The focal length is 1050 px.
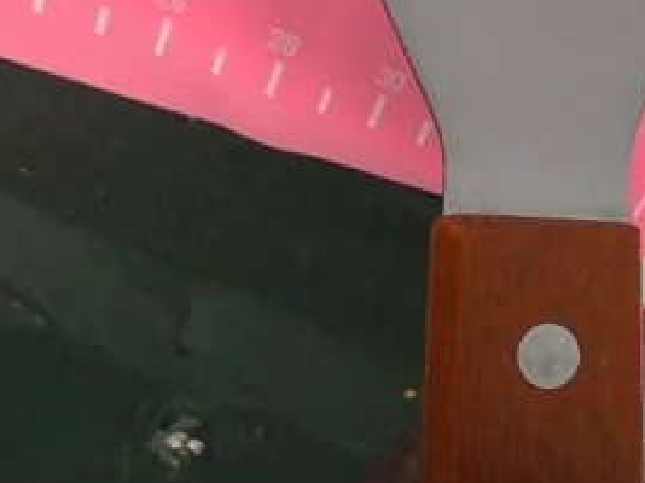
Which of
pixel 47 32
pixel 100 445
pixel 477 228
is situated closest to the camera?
pixel 477 228

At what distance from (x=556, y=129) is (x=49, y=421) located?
0.147 m

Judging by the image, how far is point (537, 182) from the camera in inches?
4.62

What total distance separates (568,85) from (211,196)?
3.94 inches

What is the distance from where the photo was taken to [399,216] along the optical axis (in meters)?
0.209

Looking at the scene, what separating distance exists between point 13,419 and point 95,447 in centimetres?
1.7

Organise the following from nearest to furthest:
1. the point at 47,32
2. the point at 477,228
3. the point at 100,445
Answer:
the point at 477,228, the point at 47,32, the point at 100,445

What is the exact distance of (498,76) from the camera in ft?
0.384

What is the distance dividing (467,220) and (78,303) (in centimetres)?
11.8

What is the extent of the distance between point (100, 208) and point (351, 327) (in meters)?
0.054

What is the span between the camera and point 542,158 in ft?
0.384

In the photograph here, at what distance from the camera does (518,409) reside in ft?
0.356

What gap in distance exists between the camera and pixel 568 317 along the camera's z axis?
0.361 feet

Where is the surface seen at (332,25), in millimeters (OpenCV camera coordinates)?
(3, -37, 186)

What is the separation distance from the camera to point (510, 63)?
0.383ft

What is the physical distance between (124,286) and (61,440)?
4.1 cm

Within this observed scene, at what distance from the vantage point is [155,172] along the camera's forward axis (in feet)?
0.661

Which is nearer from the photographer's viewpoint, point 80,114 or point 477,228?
point 477,228

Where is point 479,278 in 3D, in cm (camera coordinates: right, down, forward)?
(1.7, 0.4, 11.2)

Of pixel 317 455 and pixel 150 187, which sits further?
pixel 317 455

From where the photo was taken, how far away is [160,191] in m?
0.203

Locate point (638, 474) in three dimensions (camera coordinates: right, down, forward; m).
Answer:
(0.033, 0.025, 0.106)
